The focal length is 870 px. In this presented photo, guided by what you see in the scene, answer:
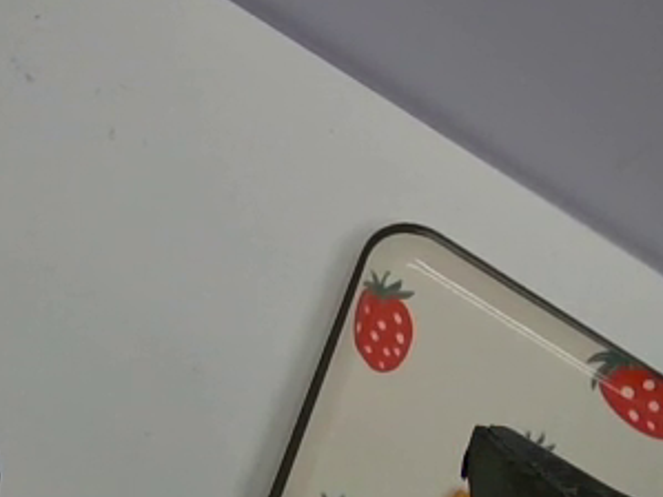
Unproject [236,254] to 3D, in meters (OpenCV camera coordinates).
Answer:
(-0.054, 0.004, 0.484)

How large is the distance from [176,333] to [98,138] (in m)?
0.119

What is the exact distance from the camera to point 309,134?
0.548m

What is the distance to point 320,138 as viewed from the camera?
55.1 centimetres

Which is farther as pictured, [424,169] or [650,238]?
[650,238]

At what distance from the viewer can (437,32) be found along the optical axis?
0.561m

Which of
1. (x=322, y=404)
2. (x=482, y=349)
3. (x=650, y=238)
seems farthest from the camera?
(x=650, y=238)

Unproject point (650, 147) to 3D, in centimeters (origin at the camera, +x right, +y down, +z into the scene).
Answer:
(20.4, -6.3, 58.4)

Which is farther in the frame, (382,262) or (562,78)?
(562,78)

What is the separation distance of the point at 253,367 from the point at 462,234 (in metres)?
0.183

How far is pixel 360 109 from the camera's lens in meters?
0.578

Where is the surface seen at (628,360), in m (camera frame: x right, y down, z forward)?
(0.194, 0.074, 0.579)

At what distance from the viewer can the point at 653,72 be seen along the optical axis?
1.774 ft

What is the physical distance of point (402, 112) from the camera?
596 millimetres

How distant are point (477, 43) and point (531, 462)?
1.536 feet

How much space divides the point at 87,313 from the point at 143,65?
16.4 centimetres

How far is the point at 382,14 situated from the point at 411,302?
0.182 meters

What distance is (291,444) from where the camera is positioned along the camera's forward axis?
0.434 meters

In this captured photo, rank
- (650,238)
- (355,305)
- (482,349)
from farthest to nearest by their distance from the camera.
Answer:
(650,238), (482,349), (355,305)

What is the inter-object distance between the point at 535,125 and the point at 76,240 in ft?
1.030

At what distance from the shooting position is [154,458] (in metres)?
0.410

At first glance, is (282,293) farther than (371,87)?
No

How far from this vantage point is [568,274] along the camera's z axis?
602 millimetres
